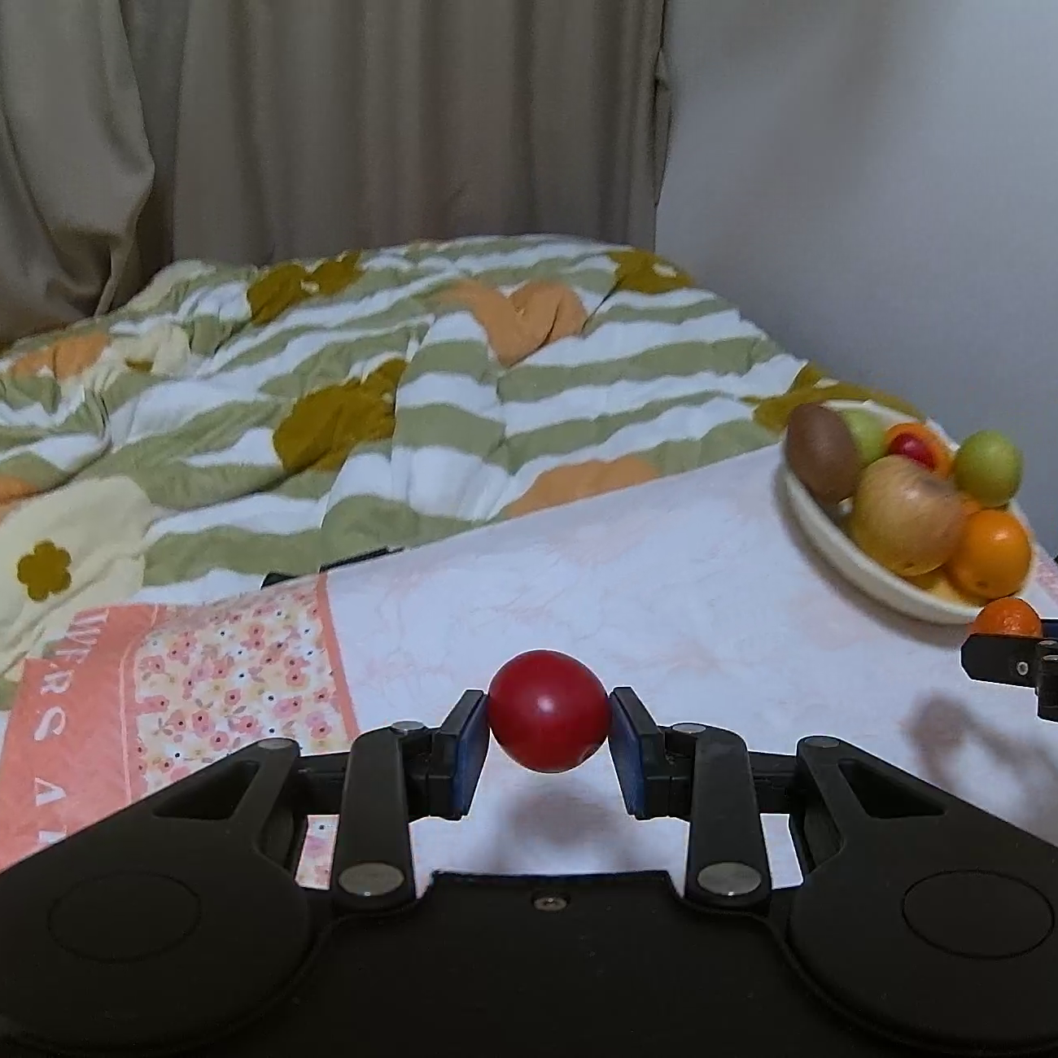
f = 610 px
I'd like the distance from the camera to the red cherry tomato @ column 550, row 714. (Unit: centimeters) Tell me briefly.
The range from the camera to the red cherry tomato @ column 550, row 714 is 14.1 centimeters.
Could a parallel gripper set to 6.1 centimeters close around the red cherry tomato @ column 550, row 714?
yes
